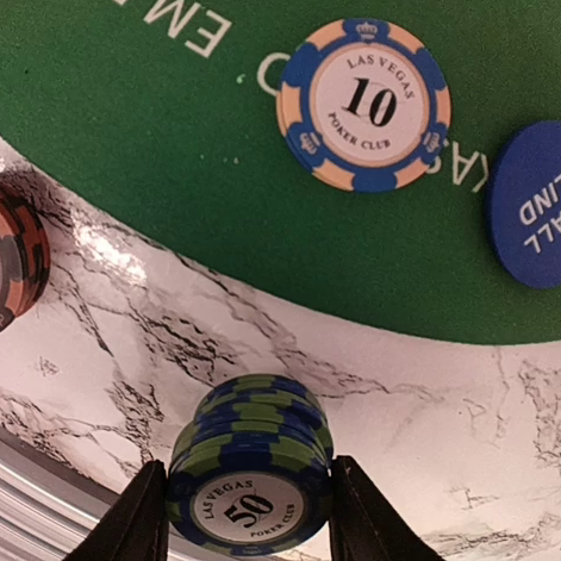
> To pass between the green felt at pixel column 142, row 123 and the blue button at pixel column 547, row 191 without going around either, which side of the green felt at pixel column 142, row 123 should the fingers skim past, right or left?
right
> If a laser pointer held at the green felt at pixel column 142, row 123 put its dot on the blue button at pixel column 547, row 191, in which direction across the image was it shining, right or left?
right
